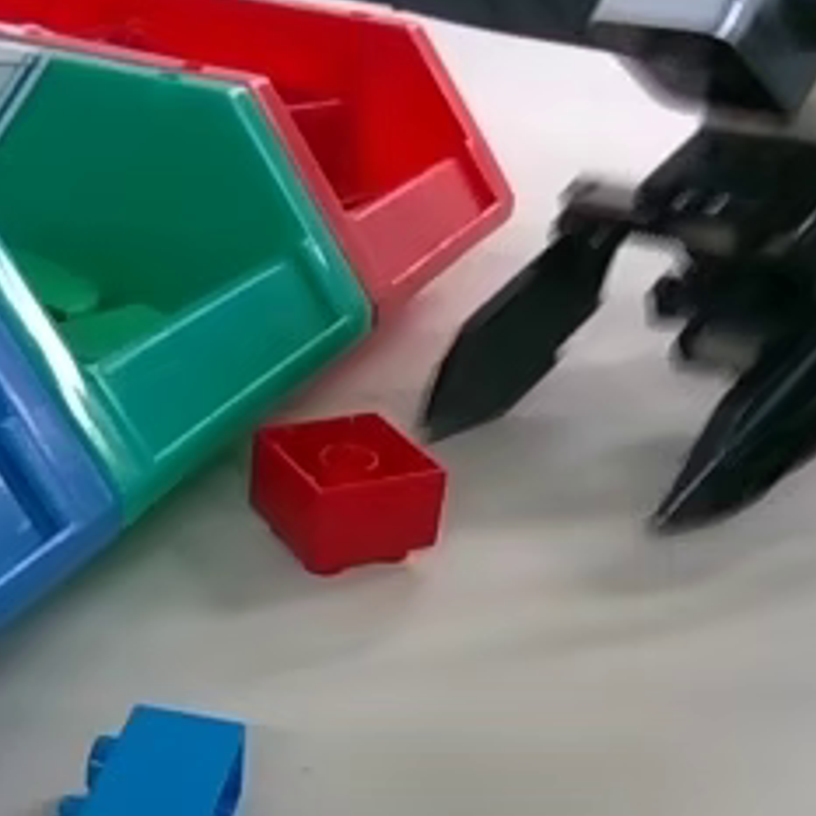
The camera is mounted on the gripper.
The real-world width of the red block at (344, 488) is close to 1.6 inches.
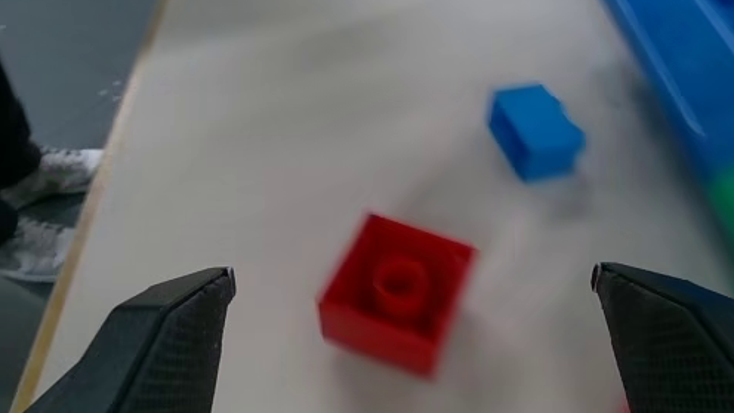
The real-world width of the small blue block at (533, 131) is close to 0.9 inches.
